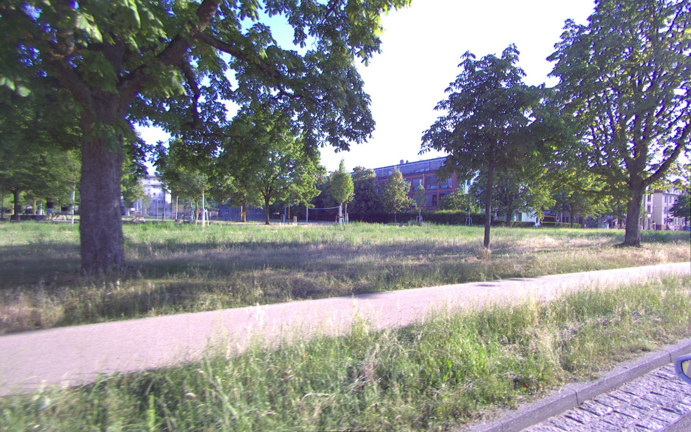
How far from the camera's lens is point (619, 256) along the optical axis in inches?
488

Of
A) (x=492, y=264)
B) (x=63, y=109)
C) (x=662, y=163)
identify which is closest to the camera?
(x=63, y=109)

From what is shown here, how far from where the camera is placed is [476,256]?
992cm

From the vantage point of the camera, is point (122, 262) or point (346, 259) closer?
point (122, 262)

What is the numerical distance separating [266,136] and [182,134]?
227cm

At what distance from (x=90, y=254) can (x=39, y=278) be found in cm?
81

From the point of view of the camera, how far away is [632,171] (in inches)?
634

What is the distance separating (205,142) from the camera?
29.0 ft

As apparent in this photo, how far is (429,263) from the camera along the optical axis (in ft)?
26.2

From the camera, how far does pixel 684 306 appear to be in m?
5.66

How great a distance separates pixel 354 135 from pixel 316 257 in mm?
3000

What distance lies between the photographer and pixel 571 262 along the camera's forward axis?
399 inches

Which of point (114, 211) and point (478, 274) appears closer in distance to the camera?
point (114, 211)

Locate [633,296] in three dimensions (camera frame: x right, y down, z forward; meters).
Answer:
(4.99, 1.31, 6.19)

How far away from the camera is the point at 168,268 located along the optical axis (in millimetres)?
6118

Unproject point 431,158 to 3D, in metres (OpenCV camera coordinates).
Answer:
(16.93, -11.70, 71.84)

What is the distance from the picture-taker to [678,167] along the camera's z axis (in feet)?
57.8

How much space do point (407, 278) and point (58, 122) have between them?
845 cm

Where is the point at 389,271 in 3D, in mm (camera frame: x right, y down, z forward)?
(863, 1077, 7459)

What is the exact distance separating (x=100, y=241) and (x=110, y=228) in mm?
267

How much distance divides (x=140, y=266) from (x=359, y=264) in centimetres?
409

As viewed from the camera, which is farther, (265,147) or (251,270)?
(265,147)

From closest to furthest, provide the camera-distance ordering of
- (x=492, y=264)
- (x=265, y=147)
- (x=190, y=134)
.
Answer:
(x=492, y=264) → (x=190, y=134) → (x=265, y=147)
